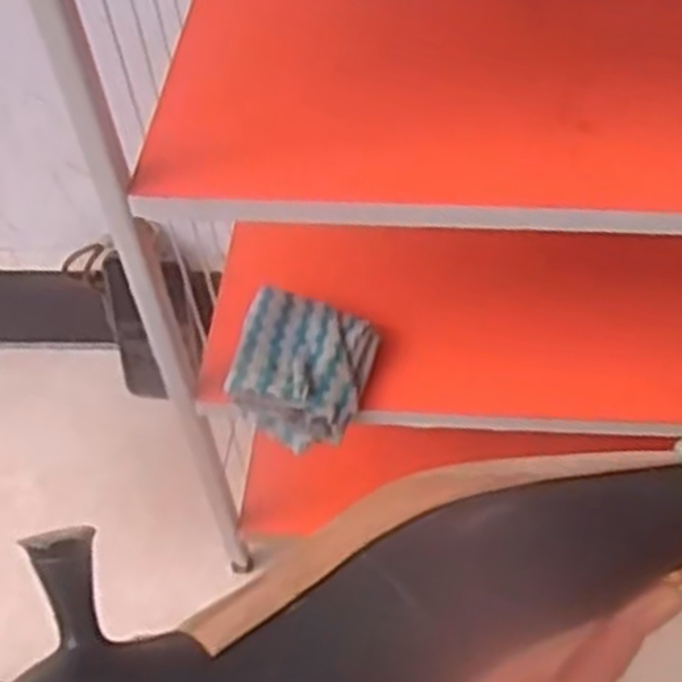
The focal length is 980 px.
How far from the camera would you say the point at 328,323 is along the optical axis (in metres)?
0.658

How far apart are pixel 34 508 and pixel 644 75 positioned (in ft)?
2.155

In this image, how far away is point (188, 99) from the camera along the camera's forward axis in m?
0.548

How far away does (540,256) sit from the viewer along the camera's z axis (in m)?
0.692

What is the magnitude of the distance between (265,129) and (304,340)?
0.160 metres

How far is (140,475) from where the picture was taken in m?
0.938

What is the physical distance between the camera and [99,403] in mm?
962

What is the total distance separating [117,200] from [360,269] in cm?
21.9

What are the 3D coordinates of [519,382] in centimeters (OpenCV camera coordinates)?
(13.1, 2.9, 71.3)

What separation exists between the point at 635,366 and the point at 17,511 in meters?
0.569

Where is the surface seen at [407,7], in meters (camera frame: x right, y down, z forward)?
(0.041, -0.202, 0.578)

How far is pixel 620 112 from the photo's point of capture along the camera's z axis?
1.763 feet

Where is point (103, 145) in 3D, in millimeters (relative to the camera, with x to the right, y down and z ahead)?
(-118, -98, 489)

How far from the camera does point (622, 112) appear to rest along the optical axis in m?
0.537

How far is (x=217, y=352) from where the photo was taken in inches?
26.44

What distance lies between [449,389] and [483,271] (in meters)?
0.089

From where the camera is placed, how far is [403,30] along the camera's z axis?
57.0 cm
